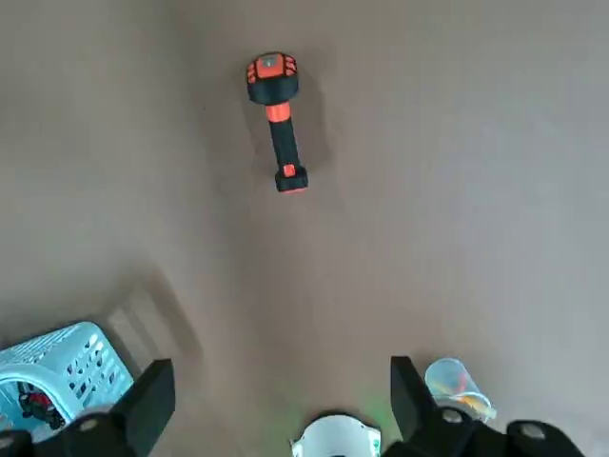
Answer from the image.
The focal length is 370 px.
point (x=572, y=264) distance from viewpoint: 66 cm.
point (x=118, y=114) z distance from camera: 56 cm.
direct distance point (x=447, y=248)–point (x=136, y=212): 53 cm.
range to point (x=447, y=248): 64 cm.
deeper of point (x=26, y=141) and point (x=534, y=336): Point (x=534, y=336).
